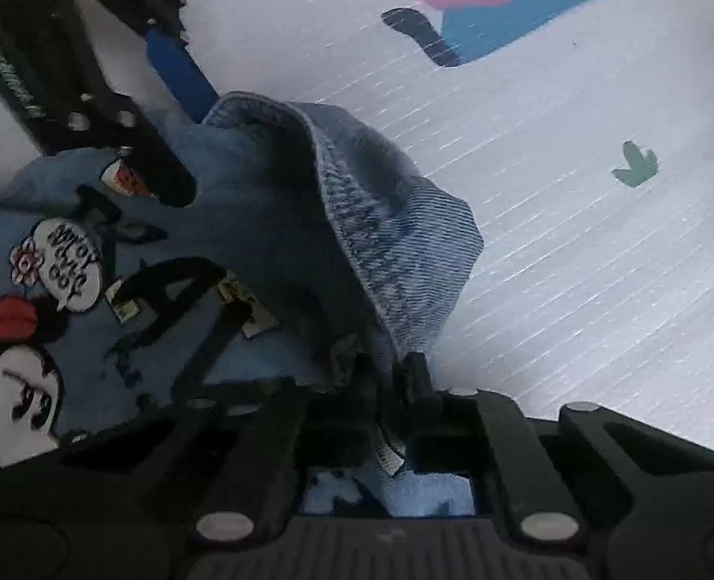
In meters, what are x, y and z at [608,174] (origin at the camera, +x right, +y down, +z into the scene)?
(0.113, -0.050, 0.228)

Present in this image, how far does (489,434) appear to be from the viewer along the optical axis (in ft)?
0.268

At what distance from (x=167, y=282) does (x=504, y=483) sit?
159 millimetres

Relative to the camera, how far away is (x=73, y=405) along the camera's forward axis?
0.596ft

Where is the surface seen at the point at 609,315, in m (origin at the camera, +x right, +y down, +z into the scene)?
(0.102, 0.012, 0.209)

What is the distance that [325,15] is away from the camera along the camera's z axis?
0.293 m

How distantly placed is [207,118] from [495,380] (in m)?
0.161

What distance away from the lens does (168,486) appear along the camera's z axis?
0.226 ft

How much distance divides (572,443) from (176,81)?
0.225 m

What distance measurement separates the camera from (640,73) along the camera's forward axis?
0.242 m

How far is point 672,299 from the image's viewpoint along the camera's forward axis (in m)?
0.204

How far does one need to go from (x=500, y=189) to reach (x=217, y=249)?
124 mm

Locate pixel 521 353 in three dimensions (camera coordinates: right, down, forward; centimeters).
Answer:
(6.5, 2.6, 21.3)

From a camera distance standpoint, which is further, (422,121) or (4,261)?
(422,121)

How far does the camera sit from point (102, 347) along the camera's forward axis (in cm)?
18.9

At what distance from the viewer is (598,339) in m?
0.207

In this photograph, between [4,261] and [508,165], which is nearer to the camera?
[4,261]

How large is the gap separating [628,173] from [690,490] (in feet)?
0.663

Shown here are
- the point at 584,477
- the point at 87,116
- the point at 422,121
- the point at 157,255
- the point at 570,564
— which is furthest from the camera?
the point at 422,121

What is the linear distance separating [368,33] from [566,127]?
12.1 centimetres

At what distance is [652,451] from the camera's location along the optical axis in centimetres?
7.5

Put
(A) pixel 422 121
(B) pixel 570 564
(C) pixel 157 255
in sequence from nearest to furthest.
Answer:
(B) pixel 570 564 → (C) pixel 157 255 → (A) pixel 422 121

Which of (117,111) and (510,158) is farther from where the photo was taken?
(510,158)
